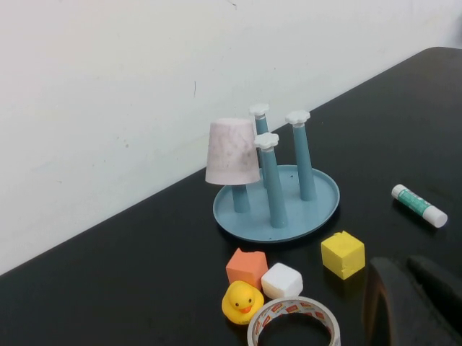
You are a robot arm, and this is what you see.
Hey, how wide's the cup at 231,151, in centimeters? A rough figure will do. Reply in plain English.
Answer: To fit around the cup at 231,151, the fingers should spread 7 centimeters.
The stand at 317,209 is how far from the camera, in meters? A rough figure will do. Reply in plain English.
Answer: The camera is separated from the stand at 317,209 by 0.64 meters.
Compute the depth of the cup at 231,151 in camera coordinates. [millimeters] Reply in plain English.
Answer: The cup at 231,151 lies at roughly 588 millimeters from the camera.
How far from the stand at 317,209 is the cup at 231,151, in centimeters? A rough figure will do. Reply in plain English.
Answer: From the cup at 231,151 to the stand at 317,209 it is 16 centimeters.
